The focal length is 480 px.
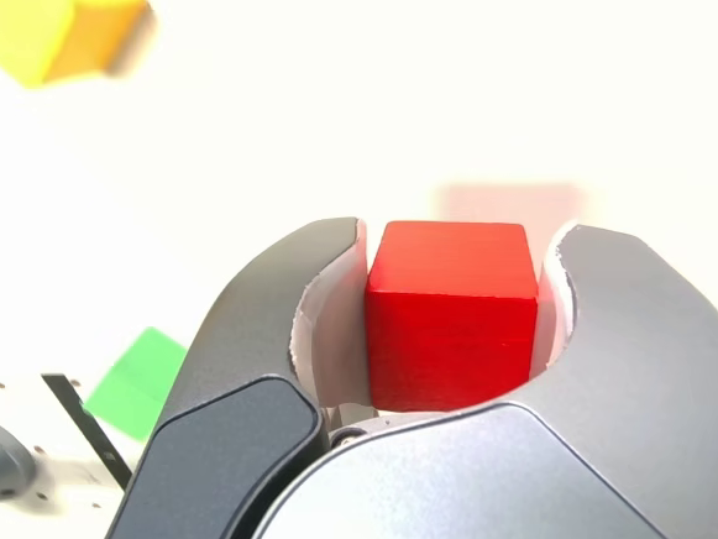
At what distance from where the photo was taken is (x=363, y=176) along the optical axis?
0.202 meters

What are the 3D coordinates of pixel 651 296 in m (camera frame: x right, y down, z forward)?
(0.047, 0.004, 0.076)

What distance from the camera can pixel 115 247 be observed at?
24.9cm

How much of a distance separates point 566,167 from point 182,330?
0.696 feet

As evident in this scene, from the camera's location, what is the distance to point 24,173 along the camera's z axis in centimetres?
23.6

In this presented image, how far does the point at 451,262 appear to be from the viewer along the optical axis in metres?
0.116

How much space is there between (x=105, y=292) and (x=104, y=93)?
4.41 inches

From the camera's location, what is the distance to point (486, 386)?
116 mm

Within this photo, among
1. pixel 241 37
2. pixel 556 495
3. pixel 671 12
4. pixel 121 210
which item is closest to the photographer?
pixel 556 495

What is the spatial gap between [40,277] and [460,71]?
0.249 meters

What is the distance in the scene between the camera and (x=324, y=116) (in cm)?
19.2

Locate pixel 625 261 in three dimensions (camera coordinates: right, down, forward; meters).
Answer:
(0.047, -0.001, 0.084)

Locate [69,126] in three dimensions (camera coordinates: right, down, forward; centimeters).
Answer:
(-13.0, -6.4, 21.7)

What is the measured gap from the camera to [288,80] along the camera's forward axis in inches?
7.37

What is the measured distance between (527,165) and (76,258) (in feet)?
0.759

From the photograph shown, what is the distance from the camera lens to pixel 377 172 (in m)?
0.200

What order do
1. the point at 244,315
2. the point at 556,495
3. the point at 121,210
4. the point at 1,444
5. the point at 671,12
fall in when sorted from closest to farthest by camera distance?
1. the point at 556,495
2. the point at 244,315
3. the point at 671,12
4. the point at 121,210
5. the point at 1,444

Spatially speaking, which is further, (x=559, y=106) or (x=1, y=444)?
(x=1, y=444)

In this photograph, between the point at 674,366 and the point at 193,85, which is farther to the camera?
the point at 193,85

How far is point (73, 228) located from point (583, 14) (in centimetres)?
24.7

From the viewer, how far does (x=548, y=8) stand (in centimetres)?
15.8

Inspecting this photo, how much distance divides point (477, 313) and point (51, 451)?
39.1 cm

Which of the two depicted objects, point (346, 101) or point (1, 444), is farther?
point (1, 444)
